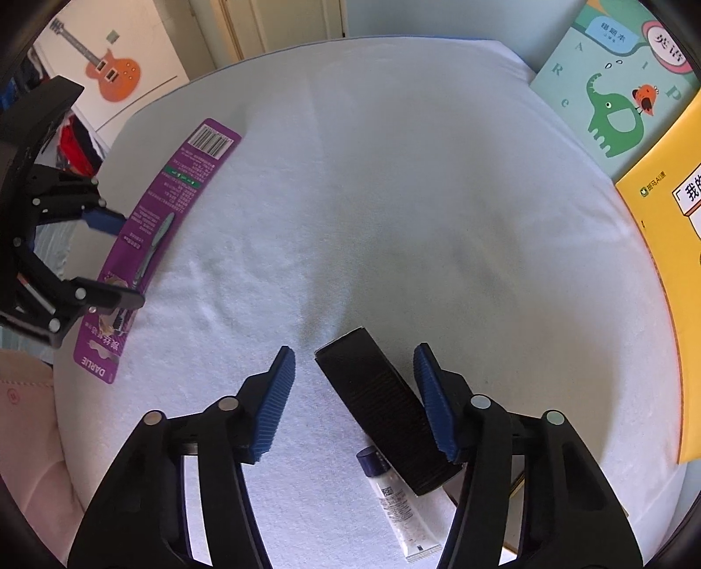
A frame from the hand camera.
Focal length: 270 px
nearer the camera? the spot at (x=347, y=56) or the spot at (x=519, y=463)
The spot at (x=519, y=463), by the look of it.

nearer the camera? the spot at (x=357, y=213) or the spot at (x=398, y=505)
The spot at (x=398, y=505), by the look of it.

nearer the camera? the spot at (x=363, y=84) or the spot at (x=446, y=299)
The spot at (x=446, y=299), by the look of it.

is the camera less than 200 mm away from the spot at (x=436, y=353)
yep

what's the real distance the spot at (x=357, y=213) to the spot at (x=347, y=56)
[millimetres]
Estimated: 268 mm.

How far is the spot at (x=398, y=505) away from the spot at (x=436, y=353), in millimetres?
79 mm or so.

